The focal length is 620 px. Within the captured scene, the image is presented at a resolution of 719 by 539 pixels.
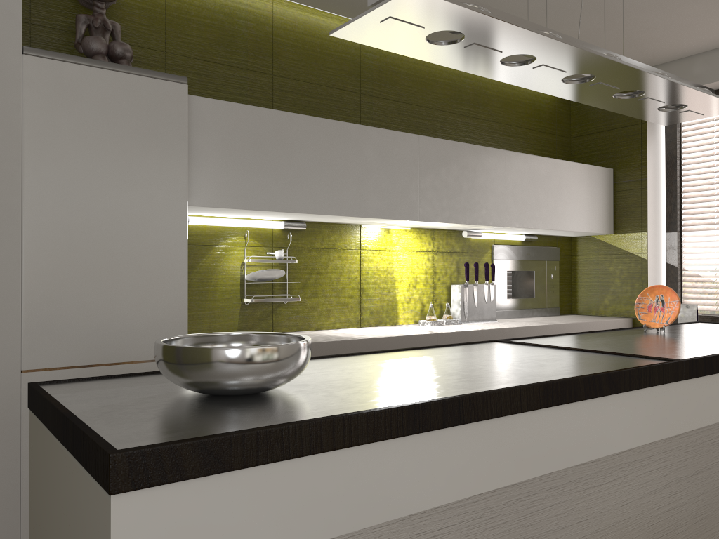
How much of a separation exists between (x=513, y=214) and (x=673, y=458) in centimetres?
175

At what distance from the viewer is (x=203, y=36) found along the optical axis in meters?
2.79

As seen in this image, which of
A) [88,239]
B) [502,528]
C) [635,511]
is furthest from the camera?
[88,239]

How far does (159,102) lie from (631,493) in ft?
6.63

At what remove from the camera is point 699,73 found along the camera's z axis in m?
3.68

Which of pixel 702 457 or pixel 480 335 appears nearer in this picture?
pixel 702 457

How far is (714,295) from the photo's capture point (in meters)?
3.80

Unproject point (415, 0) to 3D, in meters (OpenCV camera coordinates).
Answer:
(0.13, -0.61, 1.41)

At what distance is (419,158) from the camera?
310cm

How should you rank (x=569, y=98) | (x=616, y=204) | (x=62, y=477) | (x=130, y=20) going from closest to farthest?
1. (x=62, y=477)
2. (x=569, y=98)
3. (x=130, y=20)
4. (x=616, y=204)

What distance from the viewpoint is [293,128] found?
268 cm

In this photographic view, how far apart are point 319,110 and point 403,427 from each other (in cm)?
235

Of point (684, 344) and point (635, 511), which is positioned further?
point (684, 344)

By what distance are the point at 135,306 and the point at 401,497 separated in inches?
54.3

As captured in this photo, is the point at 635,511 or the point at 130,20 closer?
the point at 635,511

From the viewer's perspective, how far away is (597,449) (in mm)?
1442

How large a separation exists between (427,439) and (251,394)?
354 millimetres

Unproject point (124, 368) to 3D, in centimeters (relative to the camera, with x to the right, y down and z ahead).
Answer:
(-80, 34, 213)

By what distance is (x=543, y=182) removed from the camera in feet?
12.1

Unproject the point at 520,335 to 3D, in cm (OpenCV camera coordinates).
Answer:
(87, 36, 335)

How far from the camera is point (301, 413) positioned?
41.5 inches

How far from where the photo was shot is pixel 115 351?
83.0 inches

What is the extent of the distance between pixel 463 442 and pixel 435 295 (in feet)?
8.03
